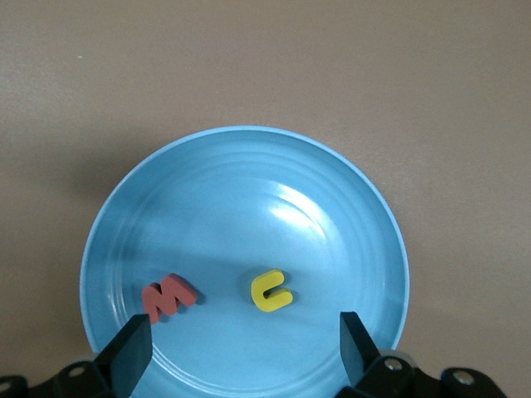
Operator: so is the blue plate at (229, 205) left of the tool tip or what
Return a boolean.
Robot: true
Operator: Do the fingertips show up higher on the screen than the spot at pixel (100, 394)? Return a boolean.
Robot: true
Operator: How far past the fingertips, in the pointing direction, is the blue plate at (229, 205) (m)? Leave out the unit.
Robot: 0.050
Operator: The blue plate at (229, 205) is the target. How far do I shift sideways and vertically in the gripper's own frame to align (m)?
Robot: 0.013 to the left and 0.051 up
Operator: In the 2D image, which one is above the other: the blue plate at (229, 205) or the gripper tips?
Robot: the blue plate at (229, 205)
